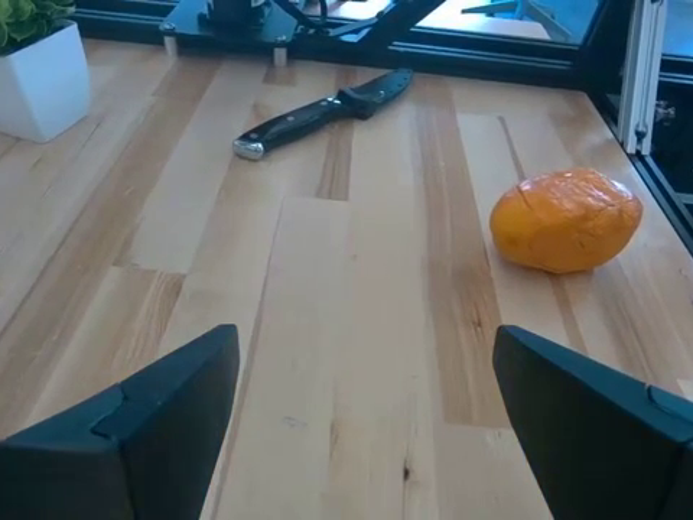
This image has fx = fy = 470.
Say which is nearer to the lens: the spot at (319, 129) or the spot at (186, 189).
spot at (186, 189)

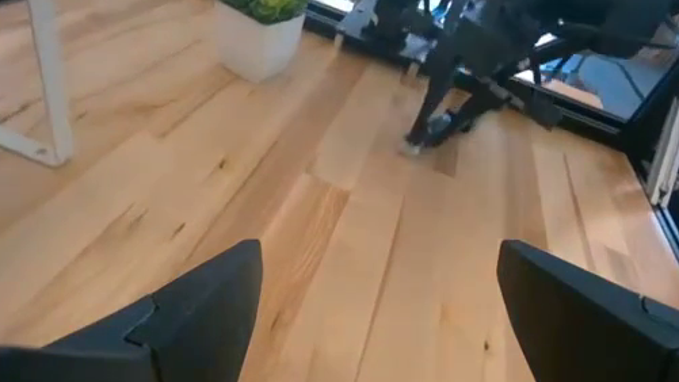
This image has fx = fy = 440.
Say which is nearer to the lens: the spot at (458, 155) or the spot at (451, 252).
spot at (451, 252)

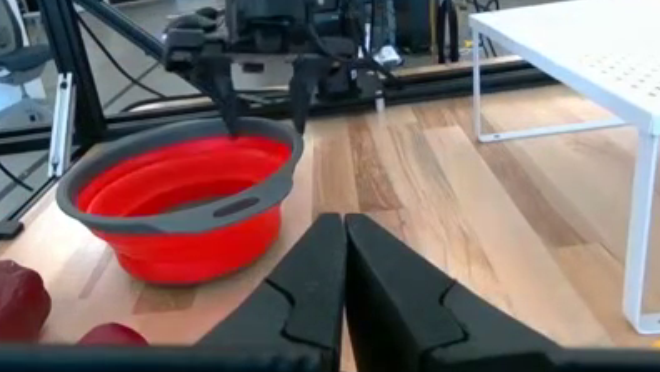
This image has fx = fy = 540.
Say which is nearer to the lens: the spot at (534, 194) or the spot at (617, 254).
spot at (617, 254)

